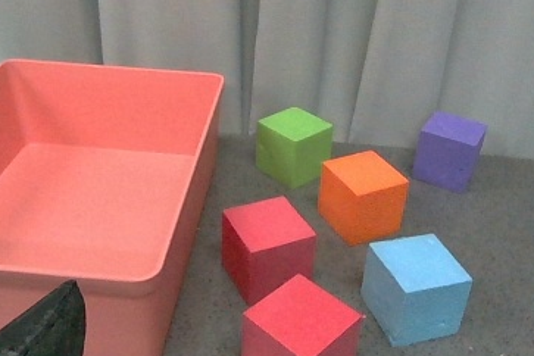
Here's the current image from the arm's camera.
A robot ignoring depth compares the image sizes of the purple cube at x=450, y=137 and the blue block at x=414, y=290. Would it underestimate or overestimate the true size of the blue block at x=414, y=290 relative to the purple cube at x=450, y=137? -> Overestimate.
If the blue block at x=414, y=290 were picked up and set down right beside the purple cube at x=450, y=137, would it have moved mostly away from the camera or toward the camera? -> Away from the camera.
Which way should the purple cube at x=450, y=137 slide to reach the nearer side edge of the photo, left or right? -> Right.
